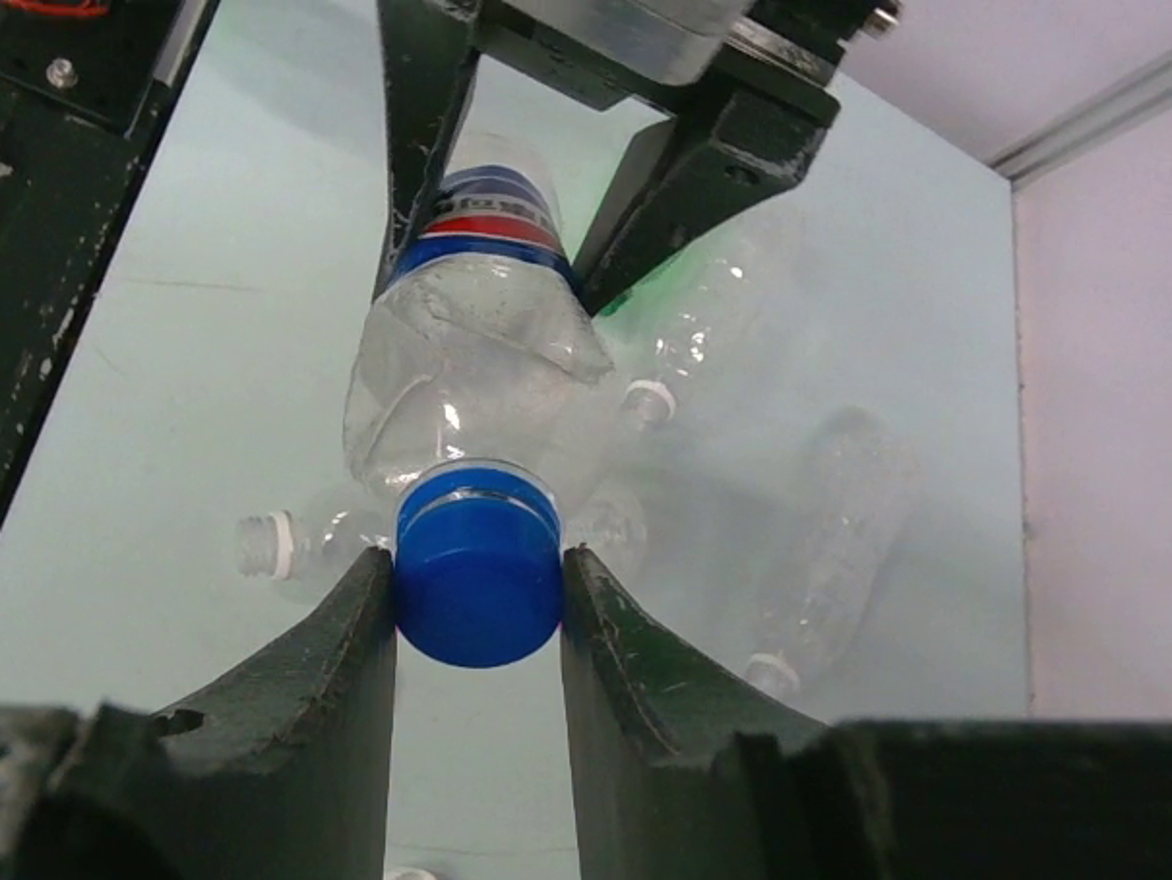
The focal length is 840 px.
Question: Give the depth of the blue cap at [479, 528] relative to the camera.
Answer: Depth: 13.6 centimeters.

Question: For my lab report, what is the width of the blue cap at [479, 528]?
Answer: Approximately 2.7 centimeters.

